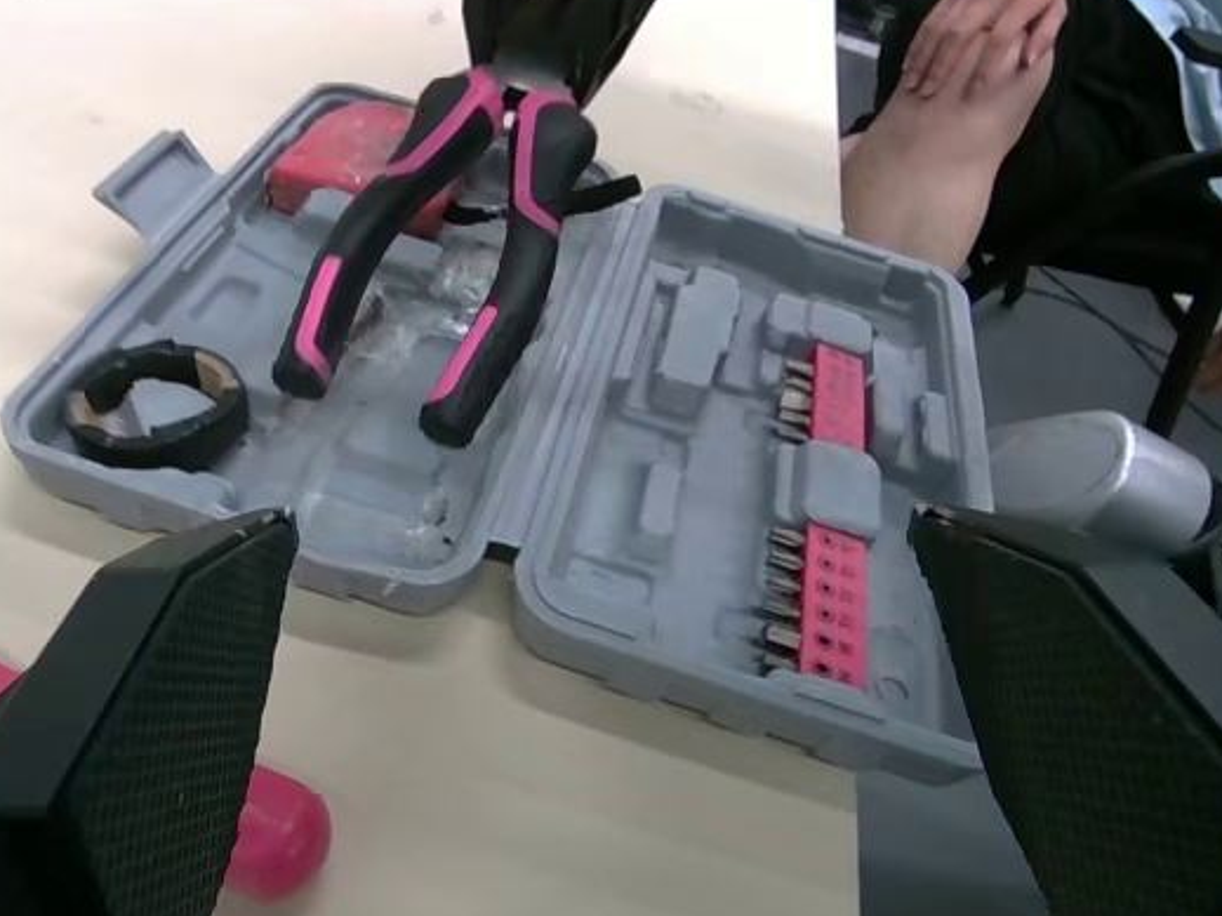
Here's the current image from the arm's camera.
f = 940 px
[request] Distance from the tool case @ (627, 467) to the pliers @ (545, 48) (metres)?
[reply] approximately 0.114m
